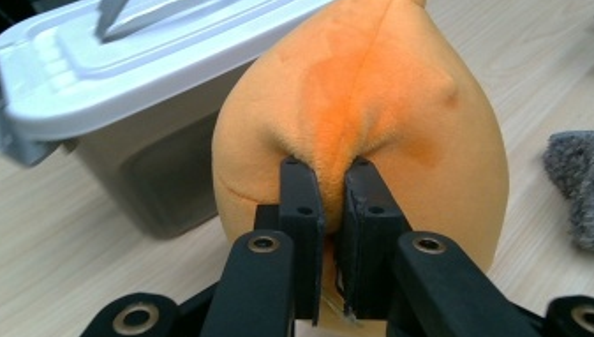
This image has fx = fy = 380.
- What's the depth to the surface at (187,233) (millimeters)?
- ~286 mm
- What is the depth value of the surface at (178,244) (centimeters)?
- ~28.0 cm
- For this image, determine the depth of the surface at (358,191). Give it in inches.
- ~3.4 in
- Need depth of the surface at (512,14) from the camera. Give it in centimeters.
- ~46.6 cm
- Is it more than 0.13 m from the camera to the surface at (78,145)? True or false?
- true
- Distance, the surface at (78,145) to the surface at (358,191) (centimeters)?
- ~17.9 cm
